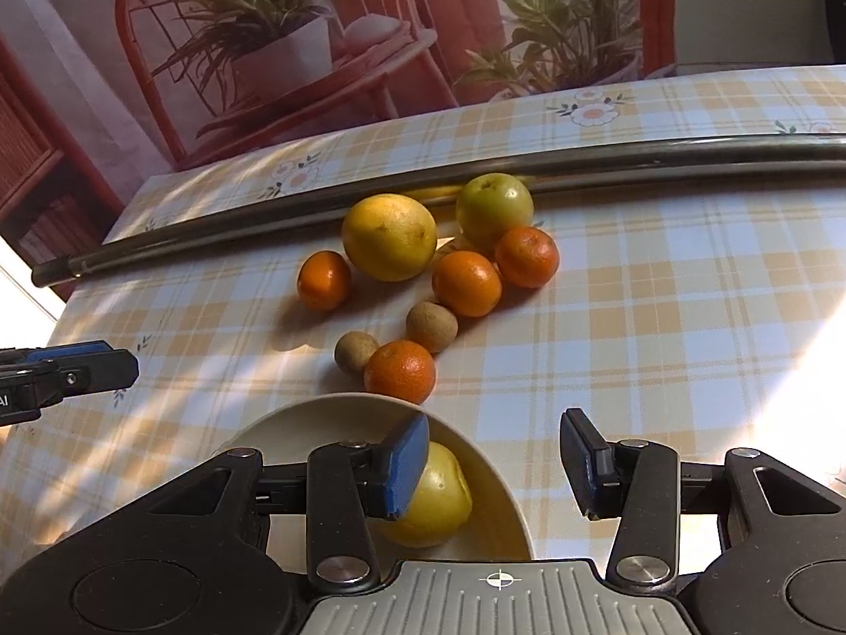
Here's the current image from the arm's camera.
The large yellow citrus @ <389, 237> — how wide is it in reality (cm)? 5.9 centimeters
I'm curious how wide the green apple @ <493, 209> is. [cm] 5.1 centimeters
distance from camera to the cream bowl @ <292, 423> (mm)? 248 millimeters
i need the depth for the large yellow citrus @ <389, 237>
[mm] 286 millimeters
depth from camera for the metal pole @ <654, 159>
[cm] 30.4 centimeters
